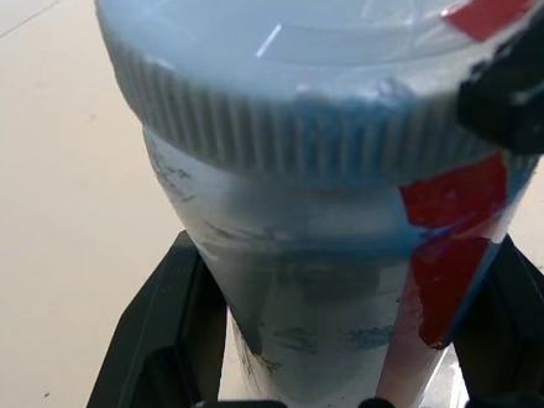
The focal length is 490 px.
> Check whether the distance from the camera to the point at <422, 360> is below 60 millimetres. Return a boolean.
false
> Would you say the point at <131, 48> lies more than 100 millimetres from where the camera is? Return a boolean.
false
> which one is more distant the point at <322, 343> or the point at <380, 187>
point at <322, 343>
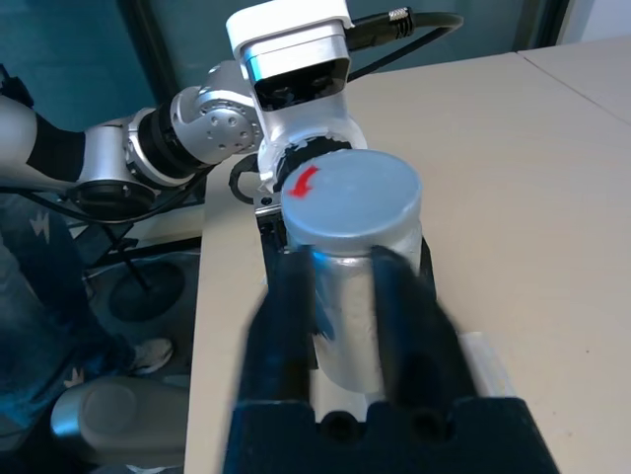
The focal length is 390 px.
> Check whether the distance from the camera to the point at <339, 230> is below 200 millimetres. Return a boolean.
true
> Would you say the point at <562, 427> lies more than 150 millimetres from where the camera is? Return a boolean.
true
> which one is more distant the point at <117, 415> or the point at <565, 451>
point at <117, 415>
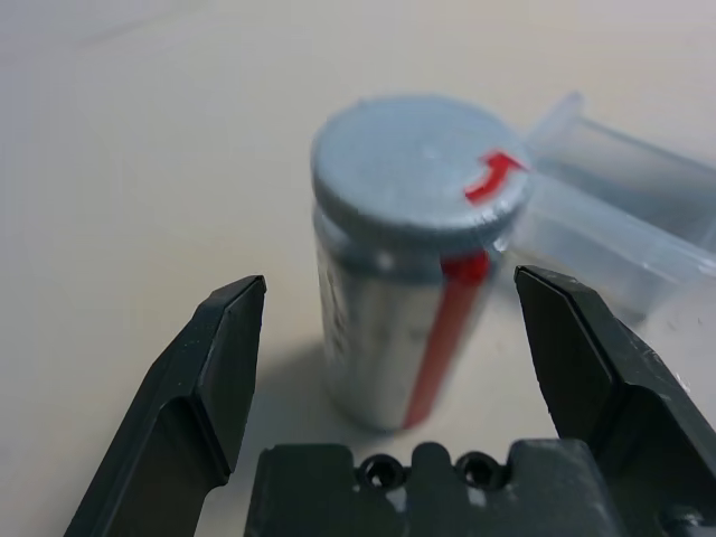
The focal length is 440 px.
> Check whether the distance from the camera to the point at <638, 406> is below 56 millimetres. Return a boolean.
false
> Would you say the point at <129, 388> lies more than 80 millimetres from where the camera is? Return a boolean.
true
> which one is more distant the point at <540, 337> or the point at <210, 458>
point at <540, 337>
